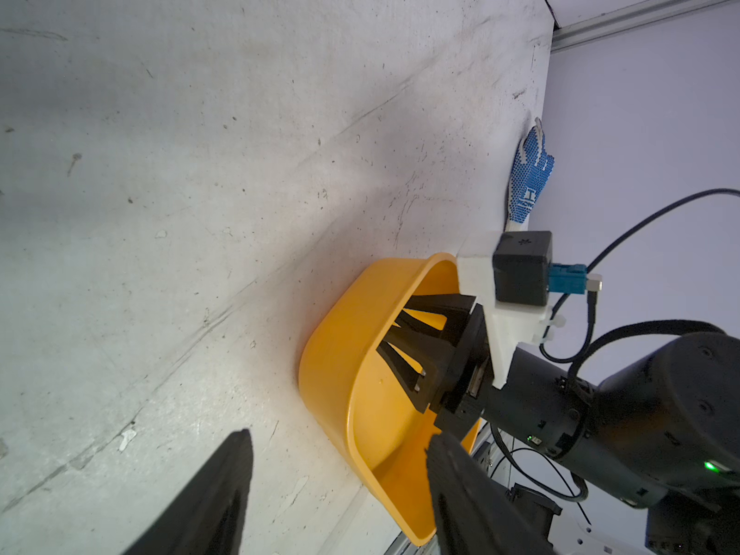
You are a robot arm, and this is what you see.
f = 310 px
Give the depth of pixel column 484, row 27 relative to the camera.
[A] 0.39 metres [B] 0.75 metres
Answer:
[A] 0.39 metres
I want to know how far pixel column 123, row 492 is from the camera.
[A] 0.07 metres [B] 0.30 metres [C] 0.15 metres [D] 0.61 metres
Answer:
[C] 0.15 metres
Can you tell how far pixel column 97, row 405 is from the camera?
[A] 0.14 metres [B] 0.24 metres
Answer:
[A] 0.14 metres
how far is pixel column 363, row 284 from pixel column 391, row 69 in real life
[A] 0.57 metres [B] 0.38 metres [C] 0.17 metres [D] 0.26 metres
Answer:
[C] 0.17 metres
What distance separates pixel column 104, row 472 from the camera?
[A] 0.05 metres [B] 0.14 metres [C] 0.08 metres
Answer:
[B] 0.14 metres
